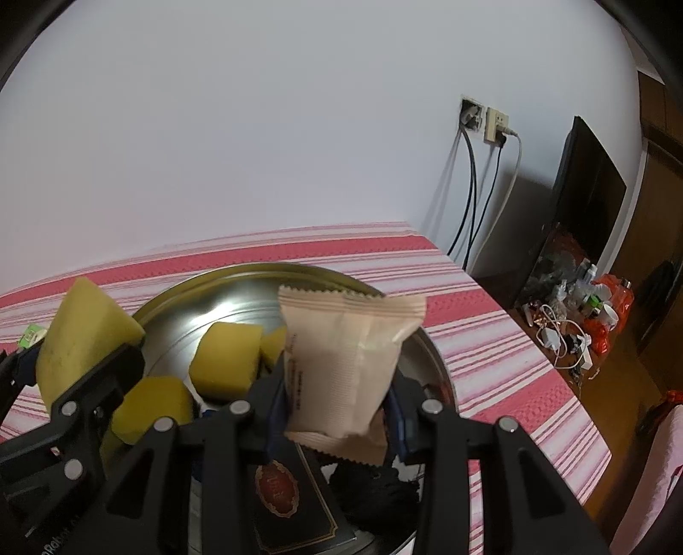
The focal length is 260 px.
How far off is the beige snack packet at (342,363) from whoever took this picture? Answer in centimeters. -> 8.7 centimeters
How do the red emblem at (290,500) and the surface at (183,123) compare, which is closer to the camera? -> The red emblem at (290,500)
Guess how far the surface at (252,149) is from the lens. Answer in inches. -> 14.4 inches
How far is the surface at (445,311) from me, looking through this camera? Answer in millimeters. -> 321 millimeters
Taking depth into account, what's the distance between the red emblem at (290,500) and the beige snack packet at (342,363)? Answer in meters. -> 0.093 meters
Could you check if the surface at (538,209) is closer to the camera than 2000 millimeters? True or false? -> True
